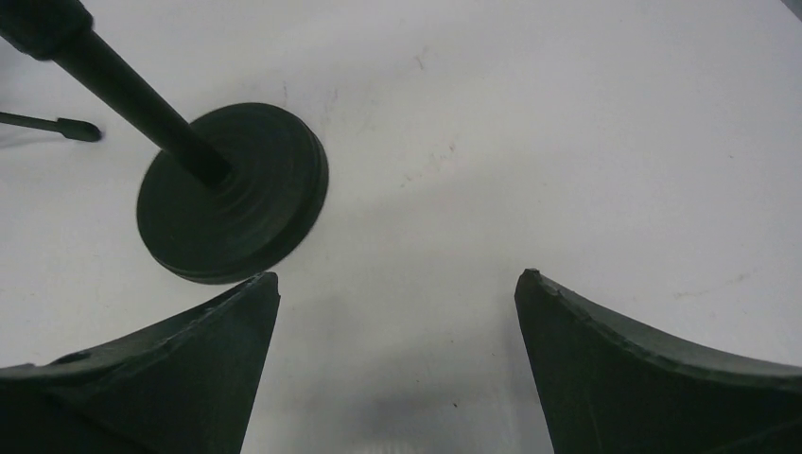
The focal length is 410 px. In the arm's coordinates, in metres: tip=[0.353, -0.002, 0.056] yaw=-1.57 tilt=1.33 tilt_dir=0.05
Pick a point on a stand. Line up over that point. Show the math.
Stand: at (232, 193)
Spot straight below the gripper: (417, 307)
Error right in the picture ≈ -0.091 m
Error up in the picture ≈ 0.059 m
Picture right, in the arm's axes = (cos(yaw), sin(yaw)) = (cos(-1.57), sin(-1.57)) = (0.001, -1.000)
Picture up, in the arm's axes = (-sin(yaw), cos(yaw)) = (1.000, 0.001)
Move = error right * picture right + error up * picture up = -0.091 * (0.001, -1.000) + 0.059 * (1.000, 0.001) = (0.059, 0.091) m
New position = tip + move = (0.353, -0.002) + (0.059, 0.091) = (0.412, 0.089) m
Length of the move = sqrt(0.059^2 + 0.091^2) = 0.108 m
Lined up before moving (within 0.02 m)? 0.108 >= 0.02, so no
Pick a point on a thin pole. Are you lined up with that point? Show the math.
Thin pole: at (87, 59)
Spot straight below the gripper: (417, 307)
Error right in the picture ≈ -0.096 m
Error up in the picture ≈ 0.066 m
Picture right, in the arm's axes = (cos(yaw), sin(yaw)) = (cos(-1.57), sin(-1.57)) = (0.001, -1.000)
Picture up, in the arm's axes = (-sin(yaw), cos(yaw)) = (1.000, 0.001)
Move = error right * picture right + error up * picture up = -0.096 * (0.001, -1.000) + 0.066 * (1.000, 0.001) = (0.066, 0.096) m
New position = tip + move = (0.353, -0.002) + (0.066, 0.096) = (0.419, 0.094) m
Length of the move = sqrt(0.066^2 + 0.096^2) = 0.116 m
Lined up (within 0.02 m)? 0.116 >= 0.02, so no
